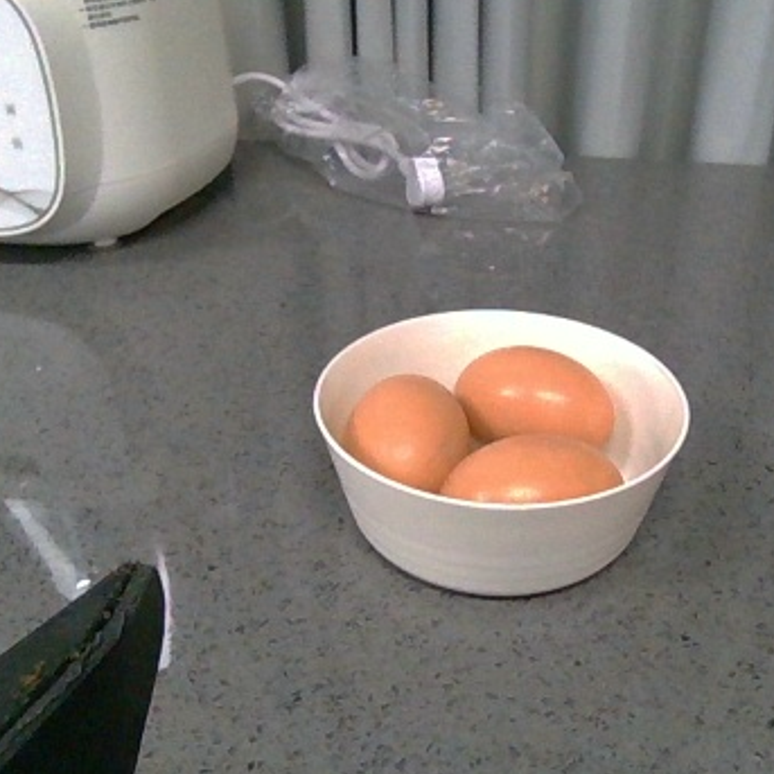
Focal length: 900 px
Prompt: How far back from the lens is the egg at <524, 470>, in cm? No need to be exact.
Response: 25

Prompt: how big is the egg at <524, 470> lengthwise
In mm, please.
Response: 47

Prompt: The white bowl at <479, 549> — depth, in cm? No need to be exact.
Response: 25

